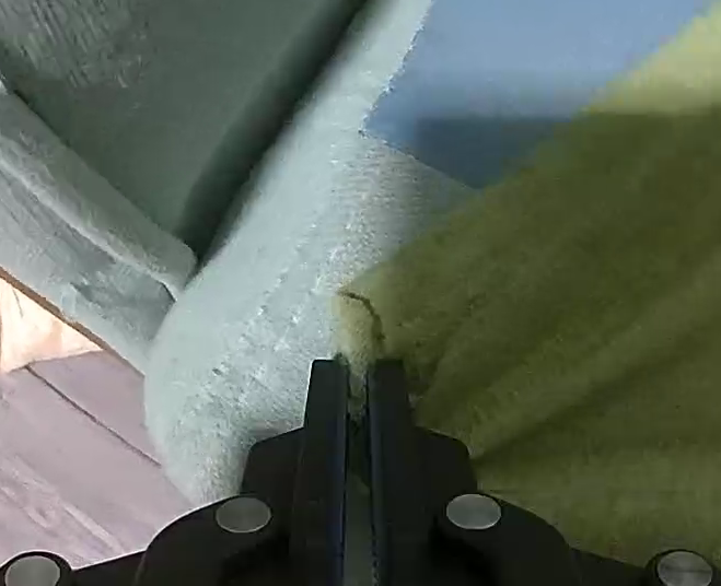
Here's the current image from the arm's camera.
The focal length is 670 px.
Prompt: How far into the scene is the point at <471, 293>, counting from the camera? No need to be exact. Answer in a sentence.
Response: The point at <471, 293> appears at a camera distance of 128 mm.

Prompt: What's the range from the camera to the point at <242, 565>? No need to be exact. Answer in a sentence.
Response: The camera is separated from the point at <242, 565> by 72 mm.

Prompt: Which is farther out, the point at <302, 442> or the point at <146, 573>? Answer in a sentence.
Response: Ranking the point at <302, 442> and the point at <146, 573> by depth, the farther comes out as the point at <302, 442>.

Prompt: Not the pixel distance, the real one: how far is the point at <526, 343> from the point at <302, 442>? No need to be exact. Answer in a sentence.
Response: Going straight from the point at <526, 343> to the point at <302, 442> covers 52 mm.

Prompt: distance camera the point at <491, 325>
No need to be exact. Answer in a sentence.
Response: The point at <491, 325> has a depth from the camera of 127 mm.

